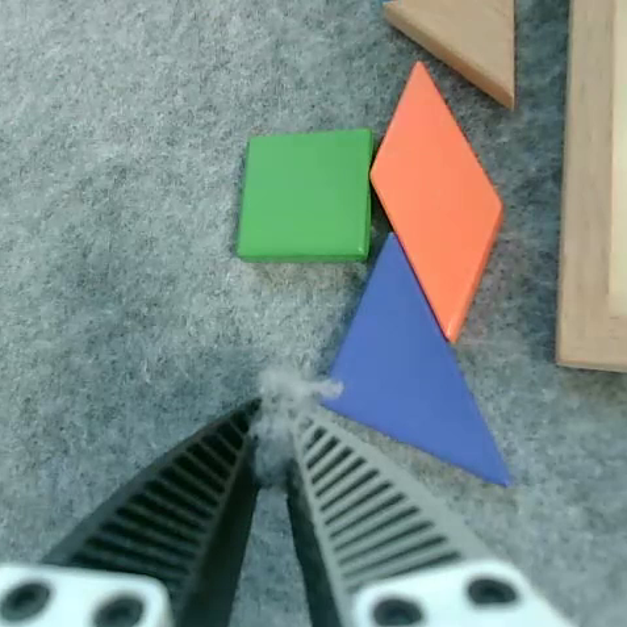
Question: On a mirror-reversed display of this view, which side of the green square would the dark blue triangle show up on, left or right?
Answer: Left

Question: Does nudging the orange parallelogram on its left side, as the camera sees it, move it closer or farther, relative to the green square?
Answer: Farther

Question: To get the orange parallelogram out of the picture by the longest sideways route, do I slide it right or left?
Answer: Left

